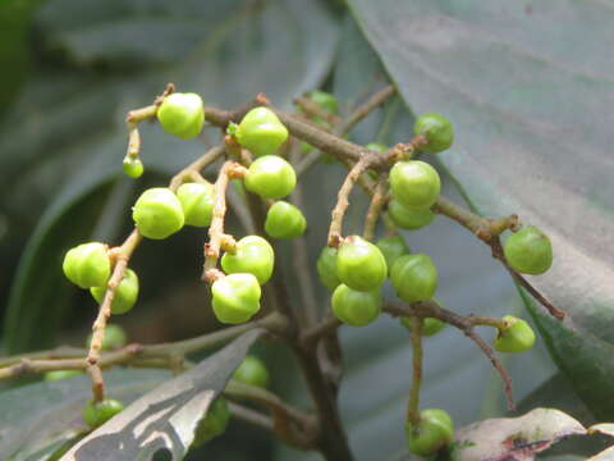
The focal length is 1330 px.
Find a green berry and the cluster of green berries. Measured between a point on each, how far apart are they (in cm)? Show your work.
Green berry: at (251, 259), depth ≈ 19.9 cm
Cluster of green berries: at (99, 274), depth ≈ 20.3 cm
Difference across the image ≈ 2.4 cm
Depth difference = 20.3 − 19.9 = 0.4 cm
Distance = √(difference across the image² + depth difference²) = √(2.4² + 0.4²) = 2.4 cm
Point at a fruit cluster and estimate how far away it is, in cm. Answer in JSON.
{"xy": [285, 222], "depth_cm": 21.3}
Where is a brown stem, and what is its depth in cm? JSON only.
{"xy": [344, 202], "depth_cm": 19.9}
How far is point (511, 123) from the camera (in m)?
0.241
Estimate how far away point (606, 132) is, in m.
0.232
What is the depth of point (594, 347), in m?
0.211
